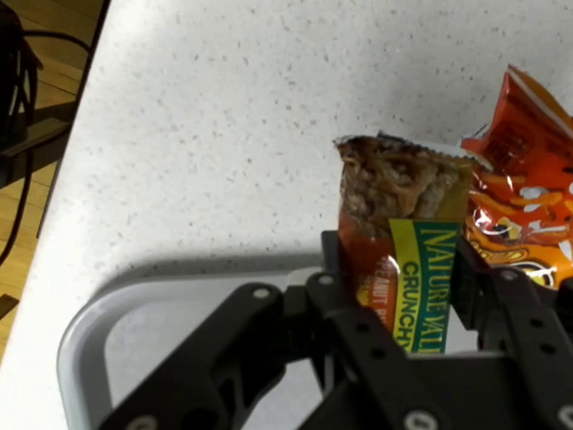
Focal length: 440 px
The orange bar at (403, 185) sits 5.4 inches from the camera.
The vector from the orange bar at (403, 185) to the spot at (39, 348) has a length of 9.0 inches.
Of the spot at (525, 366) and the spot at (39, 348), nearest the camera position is the spot at (525, 366).
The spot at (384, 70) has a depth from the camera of 8.8 inches.
